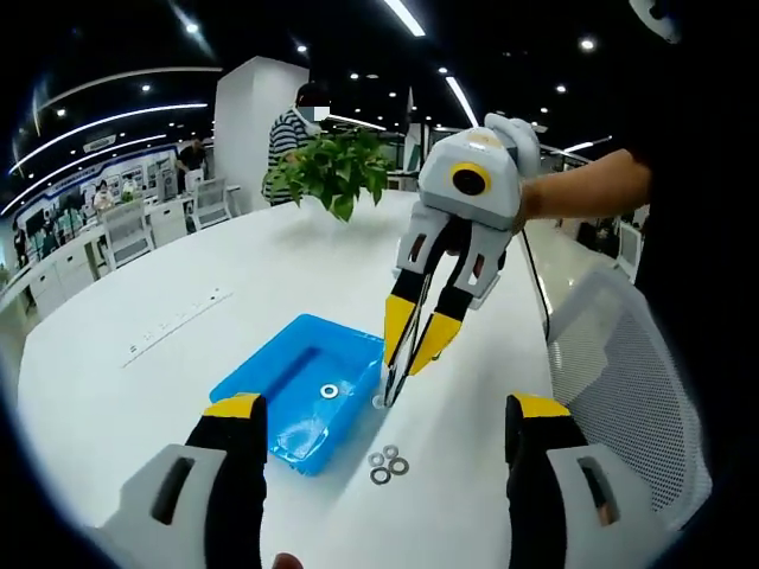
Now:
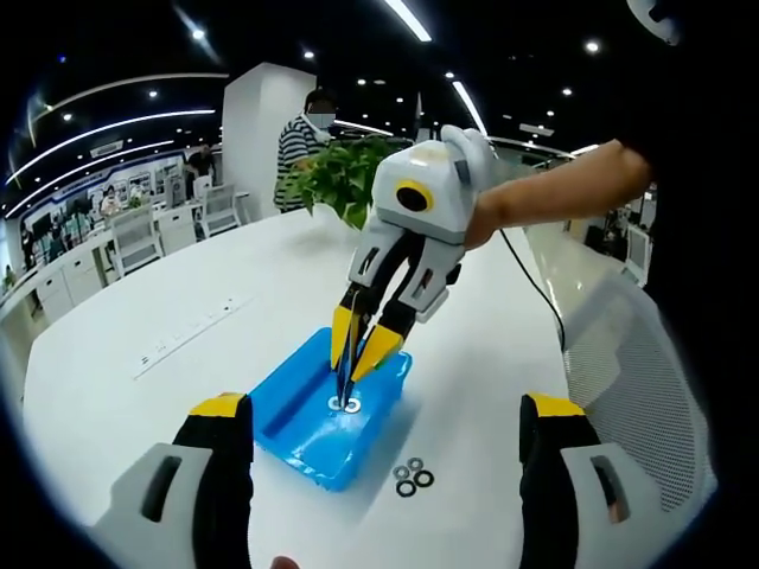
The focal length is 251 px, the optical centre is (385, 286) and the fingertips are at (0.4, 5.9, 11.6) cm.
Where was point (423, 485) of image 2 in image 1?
[398, 473]
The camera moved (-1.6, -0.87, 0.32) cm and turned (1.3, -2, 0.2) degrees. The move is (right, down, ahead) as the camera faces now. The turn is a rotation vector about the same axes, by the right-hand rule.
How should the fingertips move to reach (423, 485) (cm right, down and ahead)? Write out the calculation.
In image 1: (398, 473)
Lens distortion: too large to triangulate
Depth by eye ~ 17.7 cm
Right of the camera ~ 3.6 cm
Down from the camera ~ 18.5 cm
From the fingertips = (right, down, depth) - fingertips = (3.6, 18.5, 17.7) - (0.4, 5.9, 11.6) = (3.2, 12.6, 6.1) cm
If I closed now, would that point be between the fingertips? no
